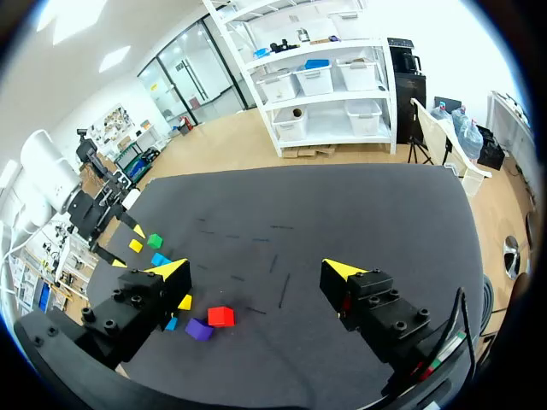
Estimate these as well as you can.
1. how far away is the spot at [200, 211] from the camera in this shot
About 18.5 in
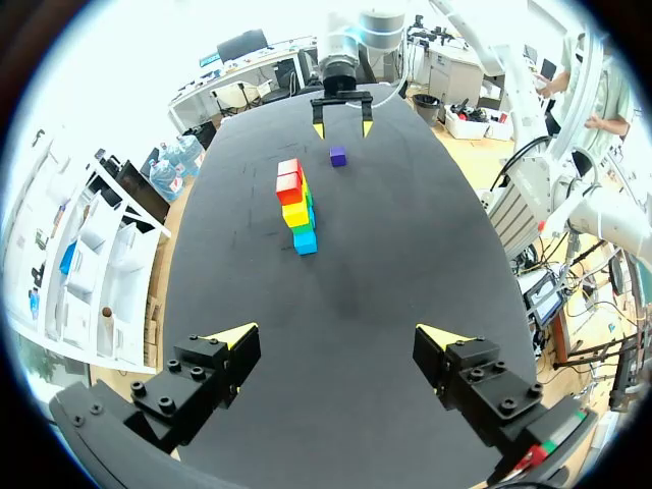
2. how far away is the spot at [369, 222] from the camera in this shot
About 14.3 in
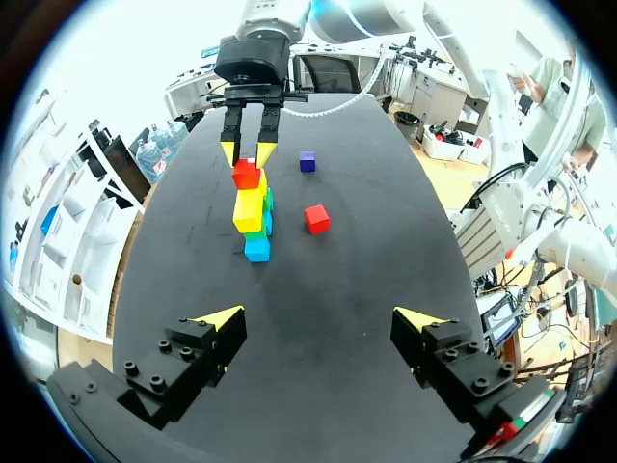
3. how far away is the spot at [182, 136] from the camera in this shot
About 62.0 in
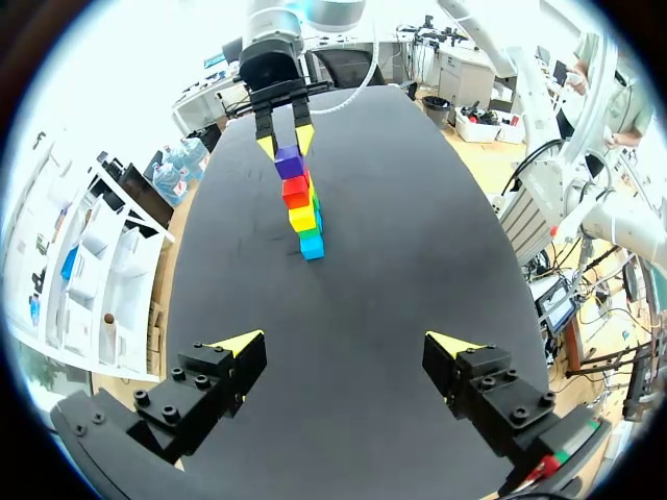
4. how far away is the spot at [463, 131] from the camera in this shot
About 59.4 in
